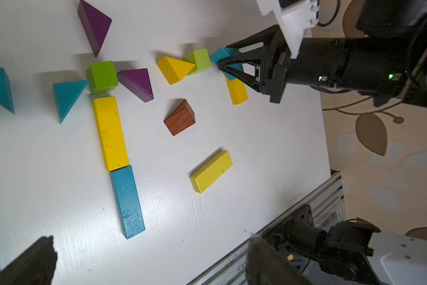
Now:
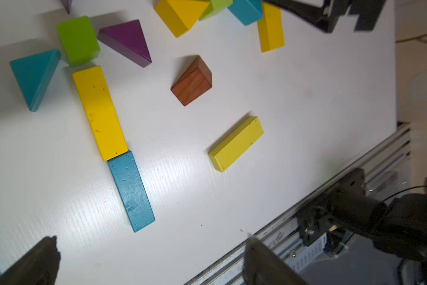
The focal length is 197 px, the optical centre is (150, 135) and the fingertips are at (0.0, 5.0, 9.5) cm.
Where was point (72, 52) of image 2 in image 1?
[99, 83]
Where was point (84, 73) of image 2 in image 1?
[103, 100]
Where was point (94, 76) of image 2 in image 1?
[109, 103]
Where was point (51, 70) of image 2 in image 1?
[81, 94]
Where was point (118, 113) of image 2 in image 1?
[124, 133]
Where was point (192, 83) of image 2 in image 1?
[181, 118]
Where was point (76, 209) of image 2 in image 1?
[78, 212]
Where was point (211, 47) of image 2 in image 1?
[195, 94]
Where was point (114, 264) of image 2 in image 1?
[104, 271]
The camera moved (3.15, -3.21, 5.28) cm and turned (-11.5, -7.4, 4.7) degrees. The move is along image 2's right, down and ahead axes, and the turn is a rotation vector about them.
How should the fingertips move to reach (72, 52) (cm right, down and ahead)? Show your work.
Same point in image 1: (99, 83)
Lens distortion: small
With the camera's turn undone = (99, 83) rotated by (11.5, 7.4, -4.7) degrees = (117, 43)
Disparity in x = 117 - 72 = 45 px
Pixels from centre = 117 - 150 = -33 px
Depth = (focal length * move right - pixels from centre * move ahead) / disparity = (197 * 3.15 - (-33) * 5.28) / 45 = (620.55 - (-174.24)) / 45 = 794.79 / 45 = 17.7 cm
Right of the camera ~ -7.0 cm
Down from the camera ~ -7.0 cm
From the fingertips = (right, down, depth) - fingertips = (-7.0, -7.0, 17.7) - (0.0, 5.0, 9.5) = (-7.0, -12.0, 8.2) cm
Would the fingertips close on that exact spot? no
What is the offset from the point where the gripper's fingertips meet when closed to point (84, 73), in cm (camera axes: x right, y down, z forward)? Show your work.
Same point in image 1: (103, 100)
Lens distortion: small
With the camera's turn undone = (103, 100) rotated by (11.5, 7.4, -4.7) degrees = (123, 62)
Disparity in x = 123 - 84 = 39 px
Pixels from centre = 123 - 150 = -27 px
Depth = (focal length * move right - pixels from centre * move ahead) / disparity = (197 * 3.15 - (-27) * 5.28) / 39 = (620.55 - (-142.56)) / 39 = 763.11 / 39 = 19.6 cm
Right of the camera ~ -6.6 cm
Down from the camera ~ -5.8 cm
From the fingertips = (right, down, depth) - fingertips = (-6.6, -5.8, 19.6) - (0.0, 5.0, 9.5) = (-6.6, -10.8, 10.1) cm
Would the fingertips close on that exact spot? no
